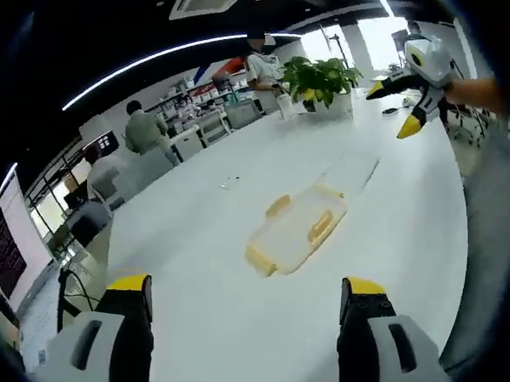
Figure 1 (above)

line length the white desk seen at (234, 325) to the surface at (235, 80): 15.9 feet
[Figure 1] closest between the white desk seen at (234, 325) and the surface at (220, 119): the white desk seen at (234, 325)
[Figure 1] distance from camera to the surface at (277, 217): 1.1 feet
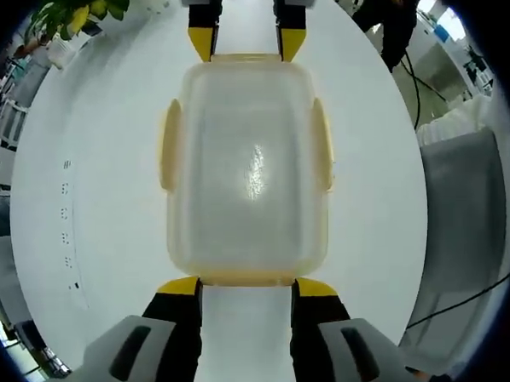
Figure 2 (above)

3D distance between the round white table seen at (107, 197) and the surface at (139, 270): 0.3 feet
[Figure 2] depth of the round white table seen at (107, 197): 0.6 feet
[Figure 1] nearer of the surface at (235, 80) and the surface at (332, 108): the surface at (332, 108)
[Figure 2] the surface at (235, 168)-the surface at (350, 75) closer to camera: the surface at (235, 168)
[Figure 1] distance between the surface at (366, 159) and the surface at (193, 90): 20.3 feet
